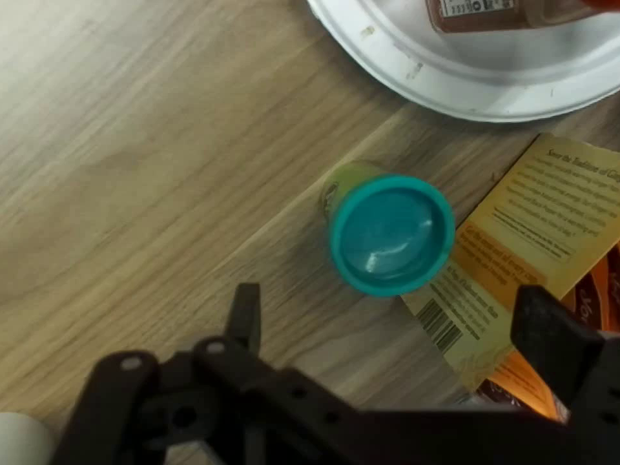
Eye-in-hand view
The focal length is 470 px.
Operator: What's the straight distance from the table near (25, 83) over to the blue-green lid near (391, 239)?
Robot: 16.3 cm
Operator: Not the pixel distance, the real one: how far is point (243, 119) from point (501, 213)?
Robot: 12.9 cm
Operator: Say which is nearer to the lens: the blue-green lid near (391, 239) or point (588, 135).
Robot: The blue-green lid near (391, 239)
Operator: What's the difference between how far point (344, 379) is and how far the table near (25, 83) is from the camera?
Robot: 8.4 cm
